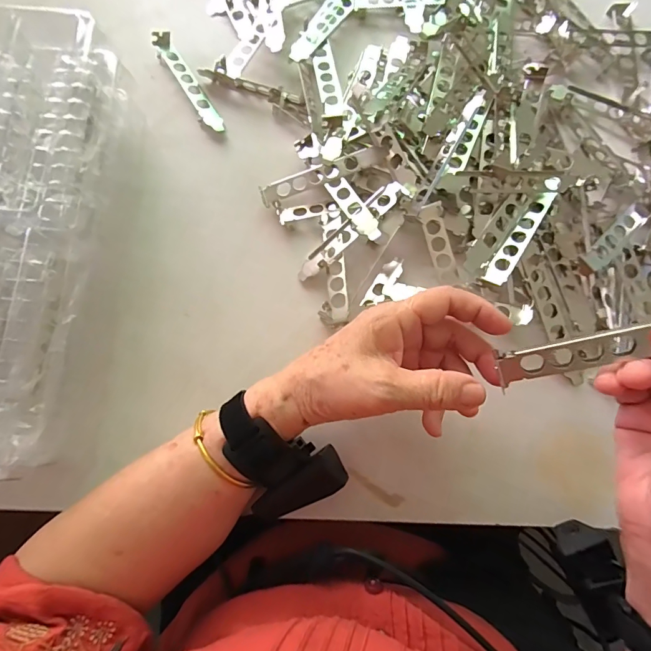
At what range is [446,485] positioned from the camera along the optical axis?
327 mm

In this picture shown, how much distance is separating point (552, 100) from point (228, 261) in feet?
1.140

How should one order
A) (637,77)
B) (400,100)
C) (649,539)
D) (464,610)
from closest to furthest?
1. (649,539)
2. (464,610)
3. (400,100)
4. (637,77)

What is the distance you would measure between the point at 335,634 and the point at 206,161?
0.389 metres

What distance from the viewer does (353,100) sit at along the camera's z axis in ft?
1.224

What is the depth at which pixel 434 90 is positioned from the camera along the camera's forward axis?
35.8 centimetres

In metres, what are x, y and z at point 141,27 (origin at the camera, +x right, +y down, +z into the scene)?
(-0.191, -0.310, 0.413)

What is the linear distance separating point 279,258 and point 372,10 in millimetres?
282

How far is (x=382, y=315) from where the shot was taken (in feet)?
0.839

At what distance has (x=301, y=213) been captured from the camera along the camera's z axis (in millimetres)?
369

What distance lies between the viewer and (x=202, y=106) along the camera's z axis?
0.387 m

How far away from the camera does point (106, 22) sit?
0.412 meters

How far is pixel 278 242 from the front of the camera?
371 mm

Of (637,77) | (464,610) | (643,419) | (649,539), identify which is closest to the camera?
(649,539)

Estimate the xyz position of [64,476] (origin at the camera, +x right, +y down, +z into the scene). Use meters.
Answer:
(-0.214, 0.124, 0.326)

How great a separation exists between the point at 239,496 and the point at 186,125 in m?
0.342

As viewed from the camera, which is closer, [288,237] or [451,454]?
[451,454]

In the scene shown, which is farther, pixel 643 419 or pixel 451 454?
pixel 451 454

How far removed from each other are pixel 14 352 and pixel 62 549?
0.141 meters

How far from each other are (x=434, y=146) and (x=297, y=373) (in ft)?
0.798

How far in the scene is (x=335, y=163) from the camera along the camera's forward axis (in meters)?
0.358

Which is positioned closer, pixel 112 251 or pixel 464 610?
pixel 464 610

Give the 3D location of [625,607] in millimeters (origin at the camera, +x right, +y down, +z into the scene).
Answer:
(182, 171, 240)
